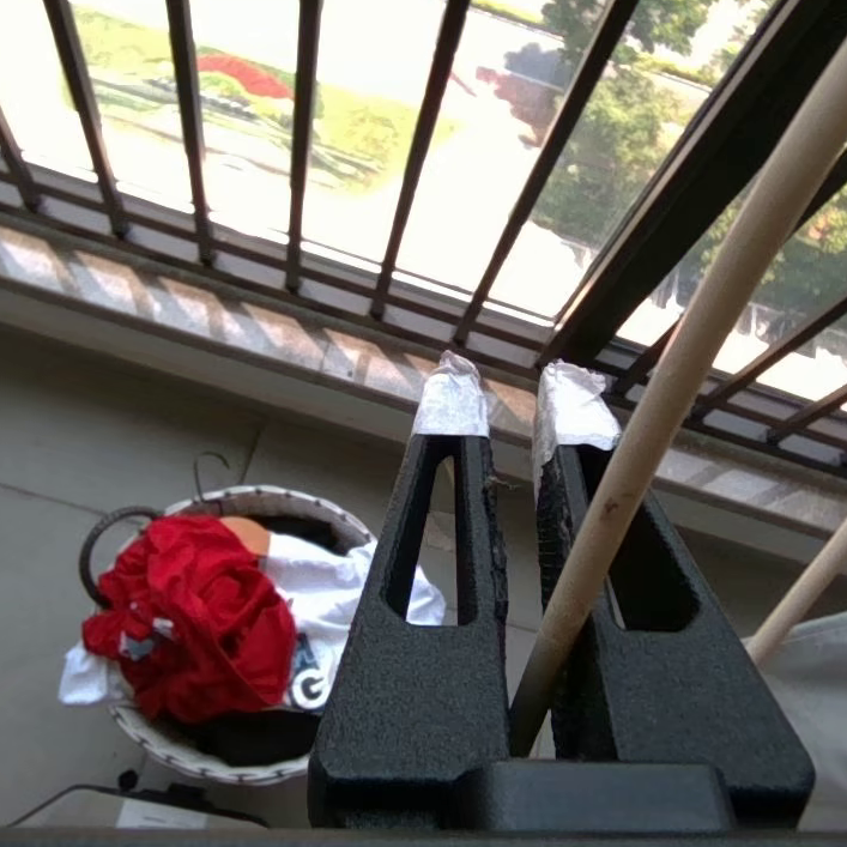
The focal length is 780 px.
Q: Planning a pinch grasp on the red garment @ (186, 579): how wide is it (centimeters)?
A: Best guess: 24.1 centimeters.
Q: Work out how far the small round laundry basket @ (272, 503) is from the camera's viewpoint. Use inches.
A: Estimated at 40.1 inches.
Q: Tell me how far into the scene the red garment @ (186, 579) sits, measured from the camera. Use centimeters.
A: That's 85.2 centimeters.
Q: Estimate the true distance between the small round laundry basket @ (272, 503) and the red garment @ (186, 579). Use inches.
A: Around 7.4 inches, point to point.
